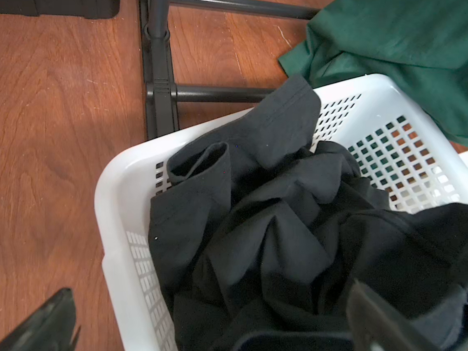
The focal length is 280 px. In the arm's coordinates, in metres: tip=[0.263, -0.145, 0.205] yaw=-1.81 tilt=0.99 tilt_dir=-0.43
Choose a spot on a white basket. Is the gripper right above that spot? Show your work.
White basket: at (370, 118)
Where the gripper would land: (162, 296)
Gap right in the picture: about 0.235 m
Gap up in the picture: about 0.179 m
Picture right, in the arm's axes = (cos(yaw), sin(yaw)) = (cos(-1.81), sin(-1.81)) = (-0.237, -0.972)
Picture up, in the arm's axes = (-sin(yaw), cos(yaw)) = (0.972, -0.237)
Move = gap right * picture right + gap up * picture up = 0.235 * (-0.237, -0.972) + 0.179 * (0.972, -0.237) = (0.118, -0.271) m
New position = tip + move = (0.263, -0.145) + (0.118, -0.271) = (0.381, -0.416) m
Length of the move = sqrt(0.118^2 + (-0.271)^2) = 0.296 m
Lined up (within 0.02 m)? 0.296 >= 0.02, so no
